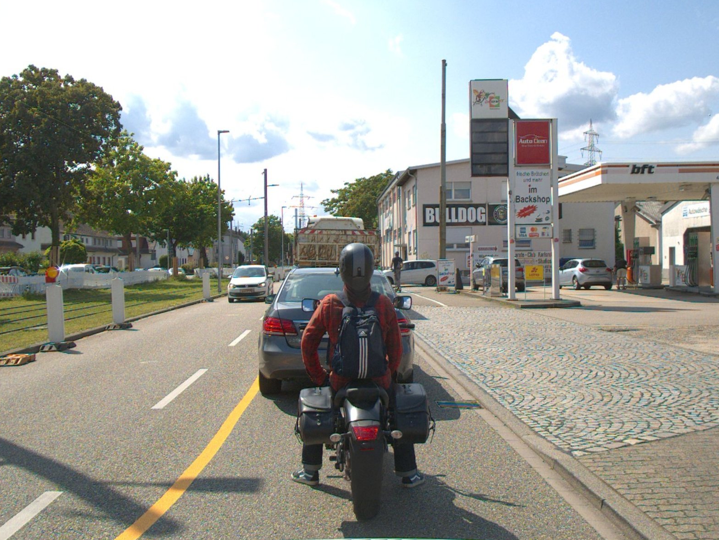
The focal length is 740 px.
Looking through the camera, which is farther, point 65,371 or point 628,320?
point 628,320

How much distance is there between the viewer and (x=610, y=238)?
198 ft

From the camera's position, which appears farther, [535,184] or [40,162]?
[40,162]

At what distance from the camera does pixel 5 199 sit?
37476 mm

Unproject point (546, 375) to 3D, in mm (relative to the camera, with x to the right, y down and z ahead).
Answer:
(2500, 1341, 9875)

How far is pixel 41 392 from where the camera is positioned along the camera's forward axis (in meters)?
9.29

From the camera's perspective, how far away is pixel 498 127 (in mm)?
25712

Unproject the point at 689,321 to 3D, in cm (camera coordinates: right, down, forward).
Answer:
(776, 116, 1745)

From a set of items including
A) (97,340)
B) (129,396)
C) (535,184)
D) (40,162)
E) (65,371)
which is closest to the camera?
(129,396)

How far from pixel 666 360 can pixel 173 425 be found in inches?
284

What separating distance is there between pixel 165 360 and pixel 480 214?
3986cm

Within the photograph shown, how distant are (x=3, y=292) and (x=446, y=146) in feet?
71.8

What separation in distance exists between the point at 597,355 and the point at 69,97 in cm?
3463

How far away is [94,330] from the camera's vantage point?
1720 centimetres

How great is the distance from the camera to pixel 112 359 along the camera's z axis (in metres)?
12.2

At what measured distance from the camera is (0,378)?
10740 millimetres

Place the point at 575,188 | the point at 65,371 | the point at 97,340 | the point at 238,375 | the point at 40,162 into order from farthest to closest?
the point at 40,162 → the point at 575,188 → the point at 97,340 → the point at 65,371 → the point at 238,375

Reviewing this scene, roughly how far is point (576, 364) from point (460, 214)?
3978 cm

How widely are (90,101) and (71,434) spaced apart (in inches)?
1418

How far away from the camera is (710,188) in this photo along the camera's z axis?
29.2 m

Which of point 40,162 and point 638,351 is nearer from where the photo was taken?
point 638,351

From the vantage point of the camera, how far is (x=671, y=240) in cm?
4915

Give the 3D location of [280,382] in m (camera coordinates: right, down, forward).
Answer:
(-0.93, 1.25, 8.66)
